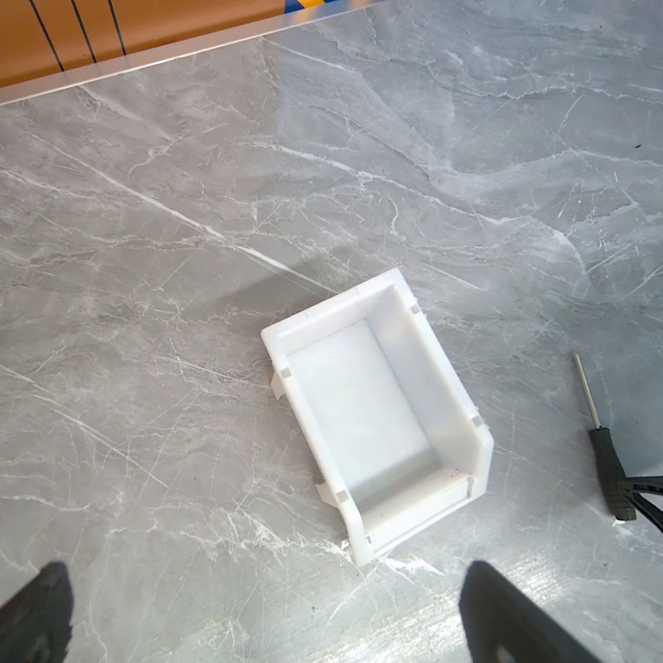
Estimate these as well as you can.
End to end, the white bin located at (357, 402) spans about 7.1 in.
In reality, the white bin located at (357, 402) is 4.8 in wide.
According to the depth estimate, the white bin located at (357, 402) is 14.4 in from the camera.
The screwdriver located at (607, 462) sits 14.1 in from the camera.
